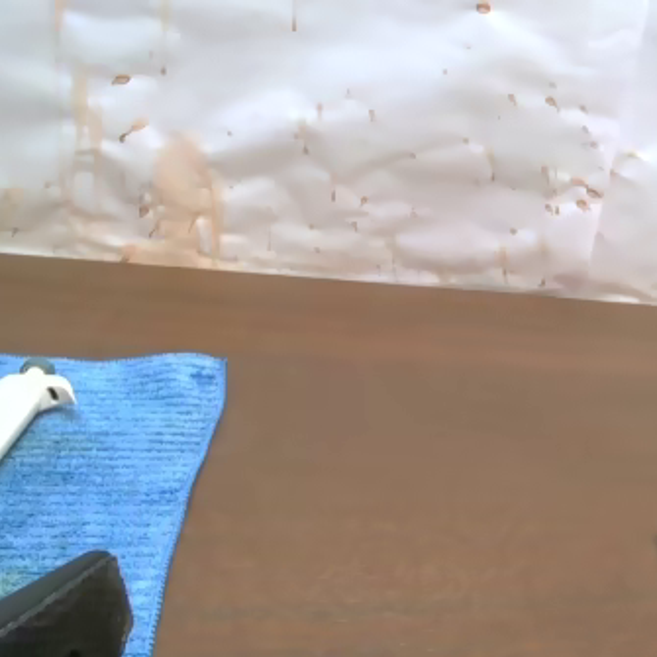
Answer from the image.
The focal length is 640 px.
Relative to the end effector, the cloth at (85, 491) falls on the left.
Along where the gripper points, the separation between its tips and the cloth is eighteen centimetres.
